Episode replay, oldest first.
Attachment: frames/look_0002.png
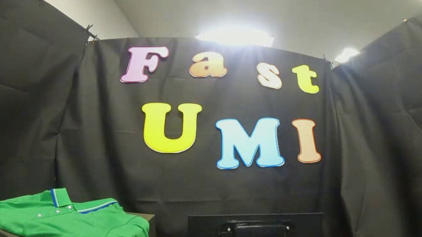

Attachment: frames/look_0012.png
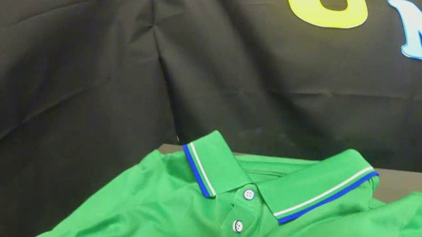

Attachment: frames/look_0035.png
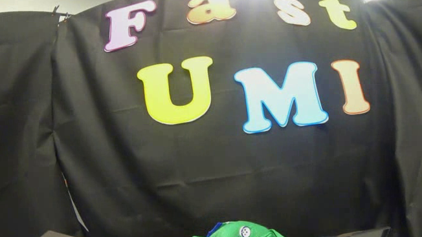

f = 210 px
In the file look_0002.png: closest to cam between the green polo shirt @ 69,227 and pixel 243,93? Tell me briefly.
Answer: The green polo shirt @ 69,227, it seems.
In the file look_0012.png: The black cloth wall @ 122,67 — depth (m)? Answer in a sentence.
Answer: That's 0.63 m.
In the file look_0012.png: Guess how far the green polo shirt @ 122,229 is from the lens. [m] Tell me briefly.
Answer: Looks like 0.16 m.
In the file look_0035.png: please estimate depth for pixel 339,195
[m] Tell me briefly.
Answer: 0.82 m from the camera.
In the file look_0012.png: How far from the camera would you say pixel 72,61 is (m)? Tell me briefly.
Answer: Estimated at 0.51 m.
